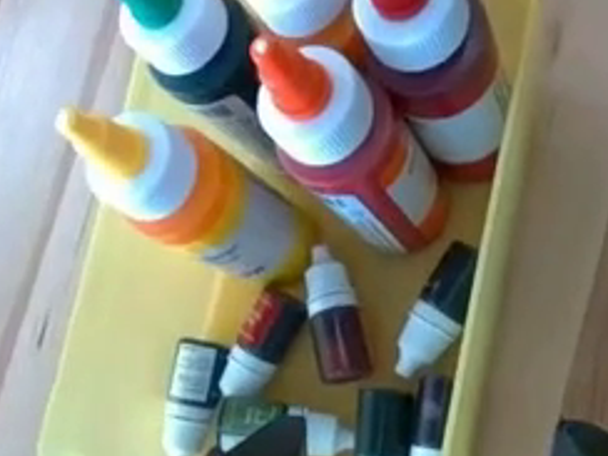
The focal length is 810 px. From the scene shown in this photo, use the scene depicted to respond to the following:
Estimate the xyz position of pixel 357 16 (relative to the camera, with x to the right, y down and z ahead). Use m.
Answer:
(0.014, -0.053, 0.210)

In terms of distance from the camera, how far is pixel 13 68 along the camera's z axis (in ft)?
1.28

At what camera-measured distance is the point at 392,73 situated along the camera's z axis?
220 mm

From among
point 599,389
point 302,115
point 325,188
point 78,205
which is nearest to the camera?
point 302,115

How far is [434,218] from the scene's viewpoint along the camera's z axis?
27.2 centimetres

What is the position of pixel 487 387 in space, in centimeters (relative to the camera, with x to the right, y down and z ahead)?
(6.2, 5.4, 26.5)

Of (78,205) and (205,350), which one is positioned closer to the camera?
(205,350)

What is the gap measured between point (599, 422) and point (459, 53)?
0.12 m

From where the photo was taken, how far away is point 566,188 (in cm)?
27.4

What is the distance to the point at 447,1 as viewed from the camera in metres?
0.20

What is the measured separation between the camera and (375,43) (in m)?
0.21

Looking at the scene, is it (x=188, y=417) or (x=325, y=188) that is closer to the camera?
(x=325, y=188)

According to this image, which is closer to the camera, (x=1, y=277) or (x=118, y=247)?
(x=118, y=247)

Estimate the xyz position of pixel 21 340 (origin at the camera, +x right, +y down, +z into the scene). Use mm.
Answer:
(-119, 48, 348)

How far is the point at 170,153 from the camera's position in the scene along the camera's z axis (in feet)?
0.74

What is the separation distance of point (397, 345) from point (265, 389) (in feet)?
0.17

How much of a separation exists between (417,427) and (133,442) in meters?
0.10

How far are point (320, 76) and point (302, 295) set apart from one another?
4.39 inches

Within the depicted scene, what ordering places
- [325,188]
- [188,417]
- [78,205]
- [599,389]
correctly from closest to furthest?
[325,188] < [599,389] < [188,417] < [78,205]

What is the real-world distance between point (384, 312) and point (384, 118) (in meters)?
0.09

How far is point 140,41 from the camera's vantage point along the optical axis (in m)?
0.23

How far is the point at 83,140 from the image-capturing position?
0.690ft

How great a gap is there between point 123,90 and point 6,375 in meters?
0.13
